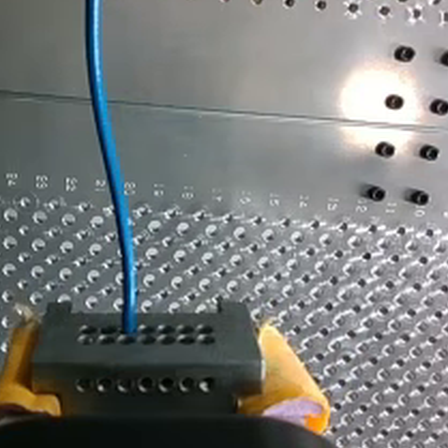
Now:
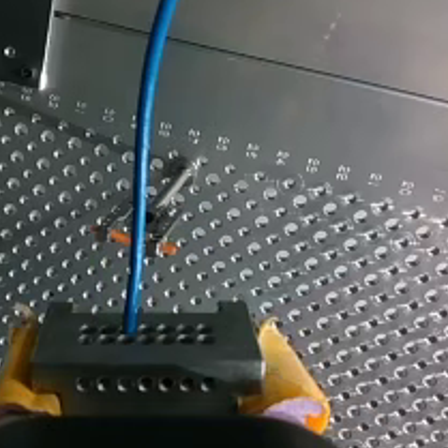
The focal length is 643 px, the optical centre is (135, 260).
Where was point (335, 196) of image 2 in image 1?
[69, 206]
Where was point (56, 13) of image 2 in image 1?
out of view
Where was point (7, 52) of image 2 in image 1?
out of view
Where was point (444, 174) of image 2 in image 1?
[158, 170]
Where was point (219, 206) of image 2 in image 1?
out of view
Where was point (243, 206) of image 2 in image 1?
out of view
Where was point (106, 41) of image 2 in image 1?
out of view
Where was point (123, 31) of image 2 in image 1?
out of view
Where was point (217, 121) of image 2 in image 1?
out of view
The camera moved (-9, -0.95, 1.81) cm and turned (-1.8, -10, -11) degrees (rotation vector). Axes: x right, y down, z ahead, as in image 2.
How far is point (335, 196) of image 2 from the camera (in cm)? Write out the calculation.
Match in image 1: (69, 206)
Lens distortion: small
Corrected for the turn = (69, 206) rotated by (1.8, 10, 11) degrees = (194, 185)
Shift in x = 194 - 335 = -141 px
Pixels from centre = 194 - 135 = 59 px
Depth = (focal length · move right - pixels from centre · move ahead) / shift = (643 · (-9) - 59 · 1.81) / (-141) = (-5787 - 106.79) / (-141) = -5893.79 / (-141) = 41.8 cm
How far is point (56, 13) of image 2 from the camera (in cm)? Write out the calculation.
Match in image 1: out of view, so can't triangulate
Estimated depth ≈ 42.7 cm
